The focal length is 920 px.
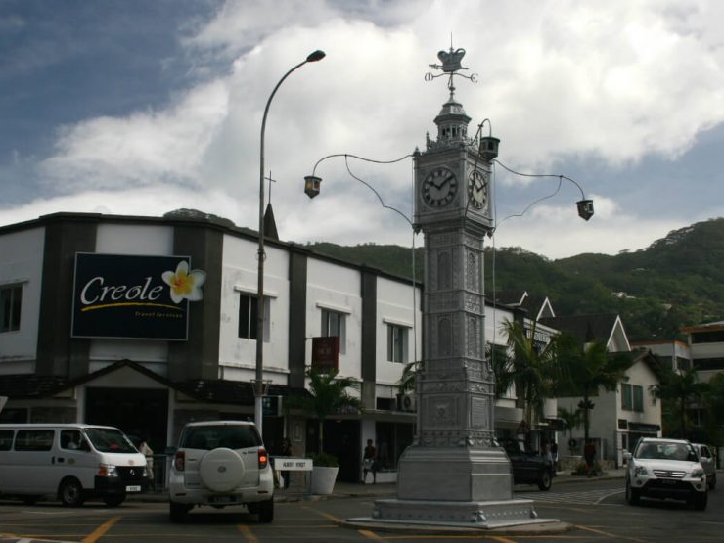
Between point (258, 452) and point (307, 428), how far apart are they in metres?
17.7

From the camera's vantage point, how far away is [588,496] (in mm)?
29169

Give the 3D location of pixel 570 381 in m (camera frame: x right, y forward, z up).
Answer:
(10.21, 45.26, -5.36)

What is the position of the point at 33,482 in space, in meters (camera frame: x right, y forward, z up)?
(-8.15, 22.63, -5.25)

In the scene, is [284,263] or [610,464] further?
[610,464]

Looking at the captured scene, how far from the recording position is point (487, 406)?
57.0 ft

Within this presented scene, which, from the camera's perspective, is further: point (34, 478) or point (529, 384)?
point (529, 384)

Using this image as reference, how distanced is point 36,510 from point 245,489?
6301 millimetres

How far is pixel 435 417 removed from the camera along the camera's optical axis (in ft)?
56.2

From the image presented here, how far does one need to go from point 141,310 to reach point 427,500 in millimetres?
16384

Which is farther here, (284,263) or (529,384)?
(529,384)

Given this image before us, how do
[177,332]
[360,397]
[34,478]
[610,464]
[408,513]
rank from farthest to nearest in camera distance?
[610,464] > [360,397] > [177,332] > [34,478] > [408,513]

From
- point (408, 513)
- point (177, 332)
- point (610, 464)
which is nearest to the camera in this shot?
point (408, 513)

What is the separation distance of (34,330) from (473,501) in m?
19.5

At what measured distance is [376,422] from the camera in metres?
38.3

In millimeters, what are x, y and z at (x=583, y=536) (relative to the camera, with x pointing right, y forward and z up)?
(3663, 15314, -4386)

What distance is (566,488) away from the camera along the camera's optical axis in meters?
35.1

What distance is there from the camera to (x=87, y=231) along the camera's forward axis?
101 ft

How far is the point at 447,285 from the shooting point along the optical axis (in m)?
17.7

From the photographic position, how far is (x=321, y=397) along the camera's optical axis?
104ft

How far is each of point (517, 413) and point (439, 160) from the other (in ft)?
102

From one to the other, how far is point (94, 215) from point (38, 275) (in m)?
2.88

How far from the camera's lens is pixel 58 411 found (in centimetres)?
2927
